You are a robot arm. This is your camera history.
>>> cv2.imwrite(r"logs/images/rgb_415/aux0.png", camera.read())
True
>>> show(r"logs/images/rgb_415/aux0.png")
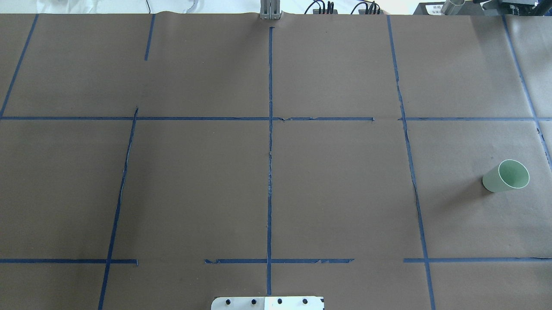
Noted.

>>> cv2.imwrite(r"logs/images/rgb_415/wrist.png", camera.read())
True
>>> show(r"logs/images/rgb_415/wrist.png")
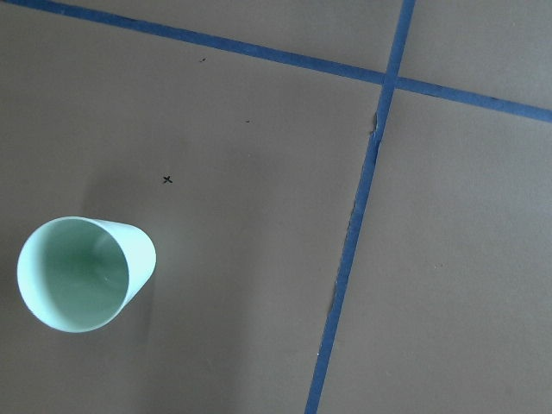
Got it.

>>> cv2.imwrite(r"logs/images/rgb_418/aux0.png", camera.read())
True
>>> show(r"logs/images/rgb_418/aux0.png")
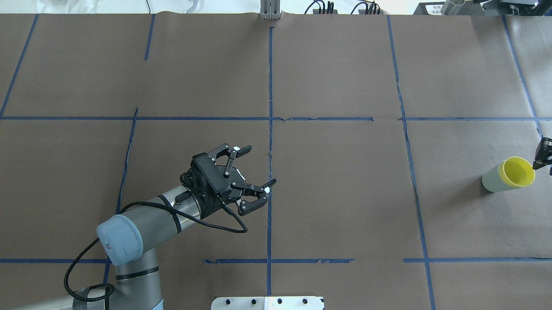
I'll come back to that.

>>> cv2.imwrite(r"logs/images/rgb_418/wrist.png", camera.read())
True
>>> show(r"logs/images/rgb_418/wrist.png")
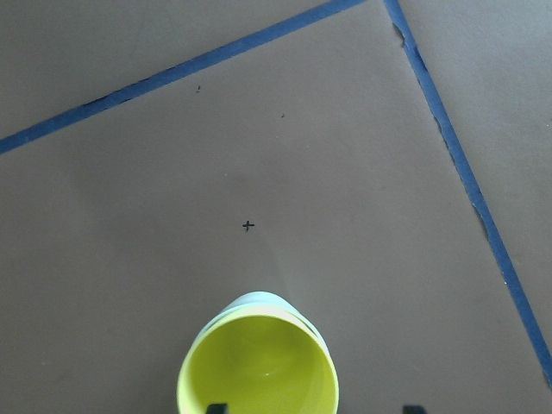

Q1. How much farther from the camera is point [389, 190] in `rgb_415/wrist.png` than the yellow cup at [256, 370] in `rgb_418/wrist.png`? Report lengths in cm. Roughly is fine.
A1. 6 centimeters.

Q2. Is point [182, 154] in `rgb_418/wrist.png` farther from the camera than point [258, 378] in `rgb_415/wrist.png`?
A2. No.

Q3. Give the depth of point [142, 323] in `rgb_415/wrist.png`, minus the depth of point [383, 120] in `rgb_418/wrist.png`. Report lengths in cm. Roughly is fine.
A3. 5 centimeters.

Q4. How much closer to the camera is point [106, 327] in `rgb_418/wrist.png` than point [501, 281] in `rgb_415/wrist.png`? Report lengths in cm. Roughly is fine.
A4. 5 centimeters.

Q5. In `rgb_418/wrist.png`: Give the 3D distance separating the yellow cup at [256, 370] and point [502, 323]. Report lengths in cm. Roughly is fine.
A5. 19 centimeters.

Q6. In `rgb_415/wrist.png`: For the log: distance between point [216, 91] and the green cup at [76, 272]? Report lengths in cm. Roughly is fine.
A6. 19 centimeters.

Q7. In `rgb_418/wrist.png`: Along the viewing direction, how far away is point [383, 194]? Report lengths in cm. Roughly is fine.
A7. 30 centimeters.

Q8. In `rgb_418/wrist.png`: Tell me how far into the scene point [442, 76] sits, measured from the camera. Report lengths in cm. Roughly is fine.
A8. 30 centimeters.

